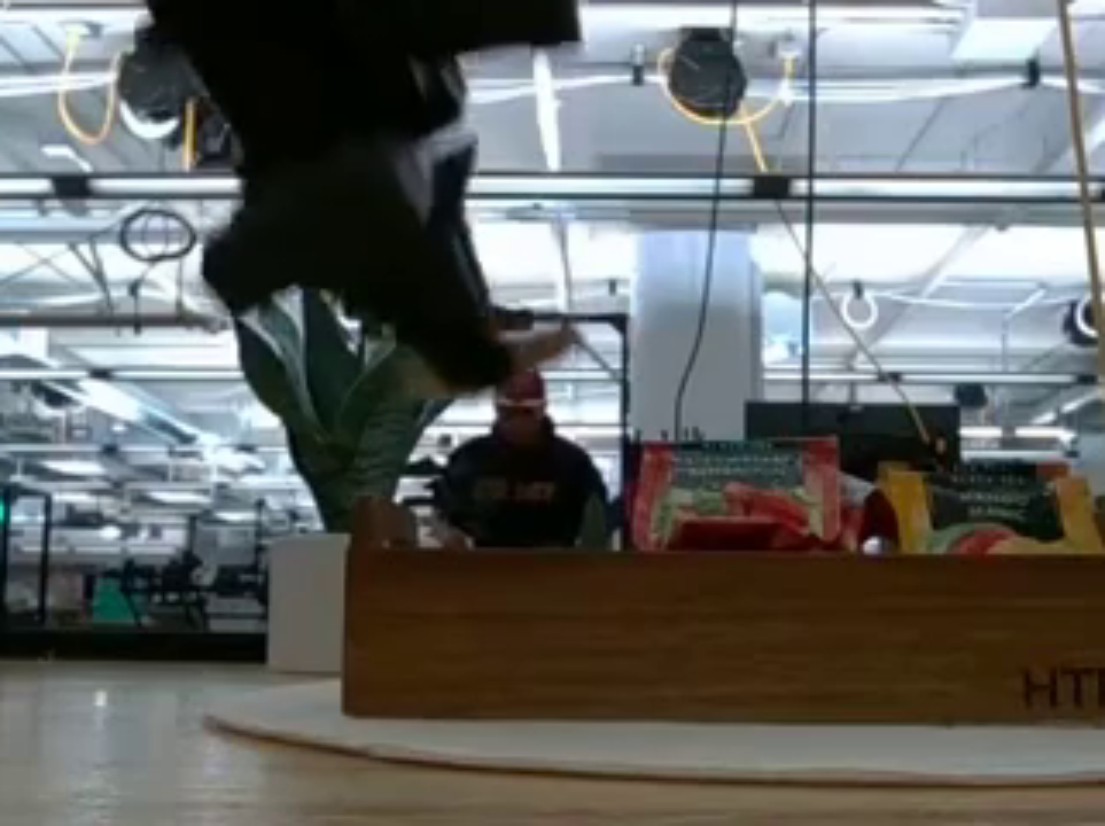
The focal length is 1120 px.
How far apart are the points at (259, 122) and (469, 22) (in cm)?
6.5
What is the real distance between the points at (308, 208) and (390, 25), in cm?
7.5
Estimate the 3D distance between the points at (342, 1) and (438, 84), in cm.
12.0
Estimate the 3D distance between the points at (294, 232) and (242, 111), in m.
0.078
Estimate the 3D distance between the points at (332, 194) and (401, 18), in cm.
7.4
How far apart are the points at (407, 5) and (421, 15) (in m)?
0.004
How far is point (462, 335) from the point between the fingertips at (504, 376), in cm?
2.6
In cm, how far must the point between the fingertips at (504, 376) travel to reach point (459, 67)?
10.9
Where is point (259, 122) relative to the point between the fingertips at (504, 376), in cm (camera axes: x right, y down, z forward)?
-6.4, -6.5, -6.2
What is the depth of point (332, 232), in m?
0.259
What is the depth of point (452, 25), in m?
0.303
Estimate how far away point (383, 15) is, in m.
0.299
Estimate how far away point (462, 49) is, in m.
0.306
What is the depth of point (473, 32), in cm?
30.4
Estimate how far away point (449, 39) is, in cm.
30.5
